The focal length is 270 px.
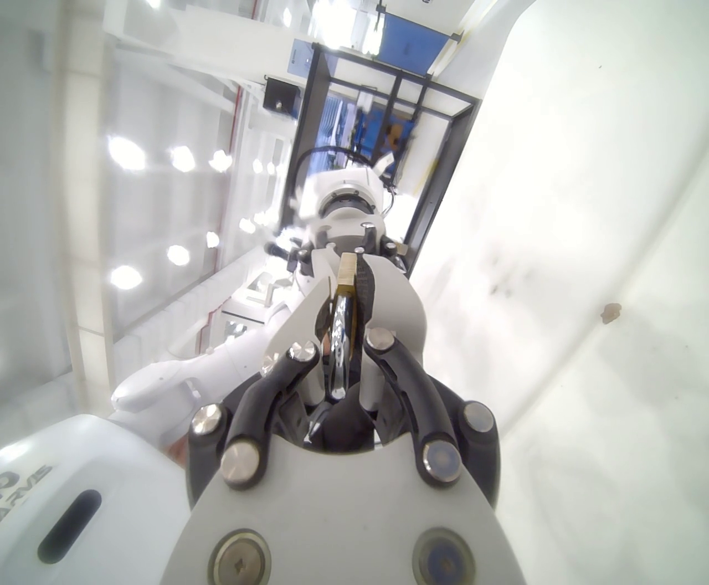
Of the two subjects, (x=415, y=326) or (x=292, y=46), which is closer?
(x=415, y=326)

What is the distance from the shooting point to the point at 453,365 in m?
0.326

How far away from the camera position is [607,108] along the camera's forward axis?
7.66 inches

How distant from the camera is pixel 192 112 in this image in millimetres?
3789

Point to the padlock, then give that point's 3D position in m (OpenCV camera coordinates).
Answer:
[347,270], at (0.003, -0.007, 0.139)

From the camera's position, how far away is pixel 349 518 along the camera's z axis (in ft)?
0.168

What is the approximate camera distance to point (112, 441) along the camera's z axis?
31.0 cm

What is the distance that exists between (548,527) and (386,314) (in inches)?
7.55

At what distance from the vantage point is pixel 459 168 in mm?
491

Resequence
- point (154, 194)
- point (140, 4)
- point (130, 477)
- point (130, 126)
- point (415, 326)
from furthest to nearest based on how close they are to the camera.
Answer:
point (154, 194) > point (130, 126) > point (140, 4) > point (130, 477) > point (415, 326)

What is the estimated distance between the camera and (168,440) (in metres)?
0.387

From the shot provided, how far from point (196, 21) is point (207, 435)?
4.240 metres

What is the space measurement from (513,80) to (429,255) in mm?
305

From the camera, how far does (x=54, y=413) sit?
2.969 meters

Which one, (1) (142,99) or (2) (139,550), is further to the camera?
(1) (142,99)

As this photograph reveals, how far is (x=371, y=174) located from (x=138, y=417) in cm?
46.1

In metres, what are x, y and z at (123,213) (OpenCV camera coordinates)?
(-2.686, -0.883, 3.251)

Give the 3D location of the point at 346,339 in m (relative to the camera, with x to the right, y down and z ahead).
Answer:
(0.002, 0.024, 0.114)
